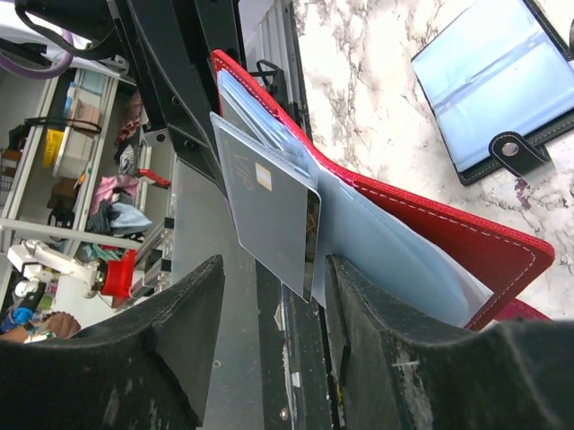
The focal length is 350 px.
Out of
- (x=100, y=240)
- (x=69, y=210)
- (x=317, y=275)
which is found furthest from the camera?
(x=69, y=210)

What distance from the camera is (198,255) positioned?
73.8 cm

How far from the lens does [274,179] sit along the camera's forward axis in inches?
5.32

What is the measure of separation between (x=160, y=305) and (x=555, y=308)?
0.247 m

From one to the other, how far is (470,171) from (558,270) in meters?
0.097

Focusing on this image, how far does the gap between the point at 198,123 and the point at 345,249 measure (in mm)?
109

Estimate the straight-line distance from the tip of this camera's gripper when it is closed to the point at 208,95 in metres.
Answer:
0.107

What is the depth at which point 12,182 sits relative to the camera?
1.954m

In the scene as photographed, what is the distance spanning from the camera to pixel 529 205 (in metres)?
0.249

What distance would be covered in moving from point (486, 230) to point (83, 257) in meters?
2.390

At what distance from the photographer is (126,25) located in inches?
7.41

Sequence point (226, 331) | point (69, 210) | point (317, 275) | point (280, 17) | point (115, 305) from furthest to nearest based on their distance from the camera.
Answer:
point (69, 210) > point (115, 305) > point (280, 17) > point (226, 331) > point (317, 275)

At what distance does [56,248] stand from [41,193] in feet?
1.138

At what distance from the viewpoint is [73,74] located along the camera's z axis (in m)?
2.369

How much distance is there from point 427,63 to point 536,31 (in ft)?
0.301

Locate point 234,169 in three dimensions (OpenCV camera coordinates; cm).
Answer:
(-2.4, -2.1, 15.4)

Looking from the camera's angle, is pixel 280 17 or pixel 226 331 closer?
pixel 226 331

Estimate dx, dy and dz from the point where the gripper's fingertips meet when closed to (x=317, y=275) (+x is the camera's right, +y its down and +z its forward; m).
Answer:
(0.018, 0.007, 0.014)

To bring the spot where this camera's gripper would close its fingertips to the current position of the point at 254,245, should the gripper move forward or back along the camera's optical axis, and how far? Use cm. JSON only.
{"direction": "forward", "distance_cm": 4.1}

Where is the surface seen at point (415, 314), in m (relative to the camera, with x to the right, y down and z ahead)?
(0.030, 0.023, 0.083)

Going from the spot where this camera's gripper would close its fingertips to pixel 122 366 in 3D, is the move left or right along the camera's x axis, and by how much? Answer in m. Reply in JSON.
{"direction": "left", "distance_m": 0.023}

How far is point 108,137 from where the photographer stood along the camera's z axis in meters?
2.412

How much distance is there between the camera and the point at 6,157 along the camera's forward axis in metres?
1.943

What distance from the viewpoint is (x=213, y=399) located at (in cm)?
55.5

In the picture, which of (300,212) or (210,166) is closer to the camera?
(300,212)

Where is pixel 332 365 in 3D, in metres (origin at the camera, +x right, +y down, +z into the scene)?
(0.045, 0.159, 0.376)

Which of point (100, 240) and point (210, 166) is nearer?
point (210, 166)
